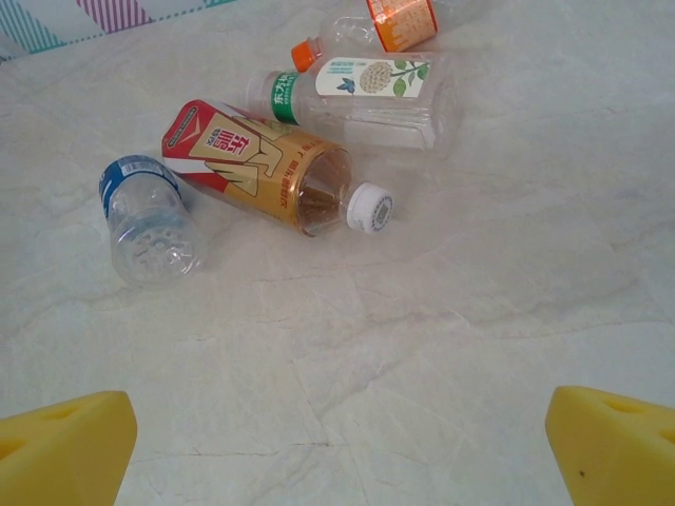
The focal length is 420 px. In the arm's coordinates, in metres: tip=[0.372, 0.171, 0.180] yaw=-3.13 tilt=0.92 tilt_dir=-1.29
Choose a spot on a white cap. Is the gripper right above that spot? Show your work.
White cap: at (371, 202)
Spot straight below the gripper: (438, 426)
Error right in the picture ~ -0.020 m
Error up in the picture ~ 0.125 m
Picture right, in the arm's axes = (cos(yaw), sin(yaw)) = (cos(-3.13), sin(-3.13)) = (-1.000, -0.012)
Picture up, in the arm's axes = (-sin(yaw), cos(yaw)) = (0.012, -1.000)
Move = error right * picture right + error up * picture up = -0.020 * (-1.000, -0.012) + 0.125 * (0.012, -1.000) = (0.022, -0.125) m
Target = tip + move = (0.372, 0.171) + (0.022, -0.125) = (0.394, 0.046) m
Length of the move = sqrt(0.022**2 + (-0.125)**2) = 0.127 m
Lined up (within 0.02 m)? 0.127 >= 0.02, so no
